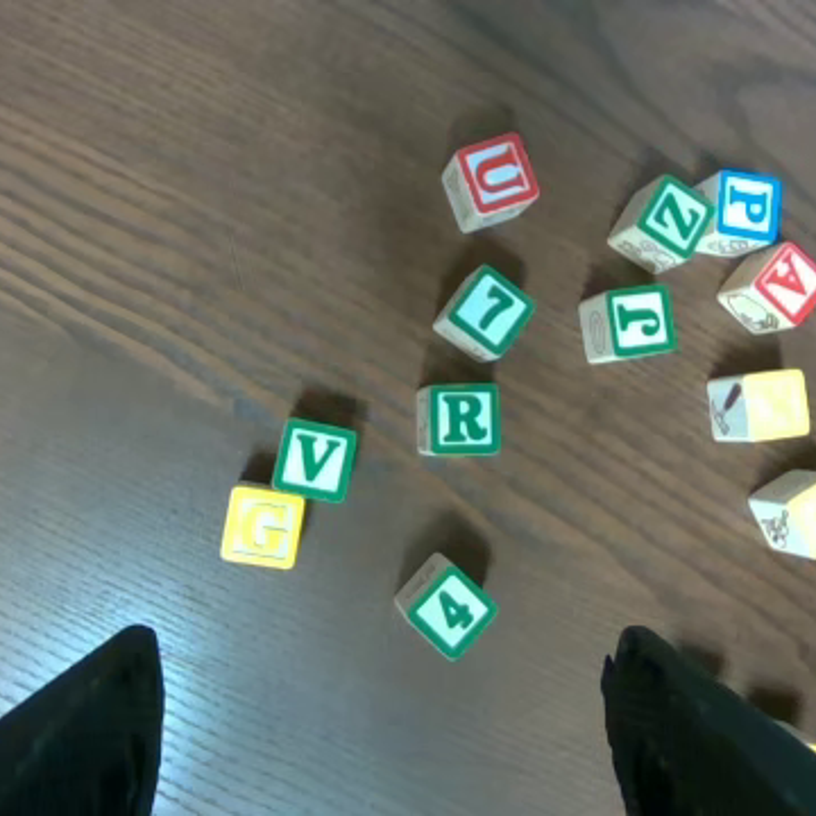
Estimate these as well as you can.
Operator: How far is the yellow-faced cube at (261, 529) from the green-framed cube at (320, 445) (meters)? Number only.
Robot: 0.042
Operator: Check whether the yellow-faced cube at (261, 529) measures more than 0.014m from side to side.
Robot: Yes.
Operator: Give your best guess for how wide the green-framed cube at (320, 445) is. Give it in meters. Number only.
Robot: 0.030
